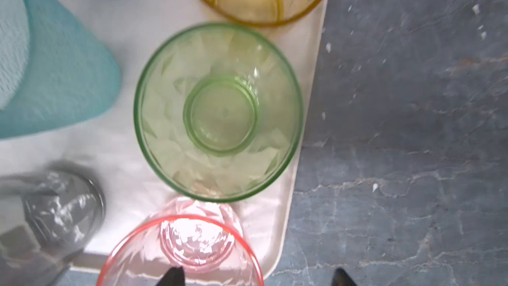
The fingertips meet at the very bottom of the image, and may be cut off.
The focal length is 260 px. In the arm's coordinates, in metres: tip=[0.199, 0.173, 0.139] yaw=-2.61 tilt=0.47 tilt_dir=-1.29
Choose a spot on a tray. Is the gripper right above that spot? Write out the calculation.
Tray: at (134, 22)
Spot straight below the gripper: (242, 191)
Gap right in the picture ≈ -0.086 m
Gap up in the picture ≈ 0.127 m
Picture right, in the arm's axes = (cos(yaw), sin(yaw)) = (cos(-2.61), sin(-2.61)) = (-0.862, -0.507)
Picture up, in the arm's axes = (-sin(yaw), cos(yaw)) = (0.507, -0.862)
Move = gap right × picture right + gap up × picture up = -0.086 × (-0.862, -0.507) + 0.127 × (0.507, -0.862) = (0.139, -0.066) m
Goal = tip + move = (0.199, 0.173) + (0.139, -0.066) = (0.338, 0.107) m
Length of the move = √(0.139² + (-0.066)²) = 0.154 m
Lined up (within 0.02 m)? 0.154 ≥ 0.02, so no
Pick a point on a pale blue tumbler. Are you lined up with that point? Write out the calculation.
Pale blue tumbler: at (7, 71)
Spot straight below the gripper: (242, 191)
Gap right in the picture ≈ -0.091 m
Gap up in the picture ≈ 0.070 m
Picture right, in the arm's axes = (cos(yaw), sin(yaw)) = (cos(-2.61), sin(-2.61)) = (-0.862, -0.507)
Picture up, in the arm's axes = (-sin(yaw), cos(yaw)) = (0.507, -0.862)
Move = gap right × picture right + gap up × picture up = -0.091 × (-0.862, -0.507) + 0.070 × (0.507, -0.862) = (0.114, -0.014) m
Goal = tip + move = (0.199, 0.173) + (0.114, -0.014) = (0.313, 0.159) m
Length of the move = √(0.114² + (-0.014)²) = 0.115 m
Lined up (within 0.02 m)? 0.115 ≥ 0.02, so no
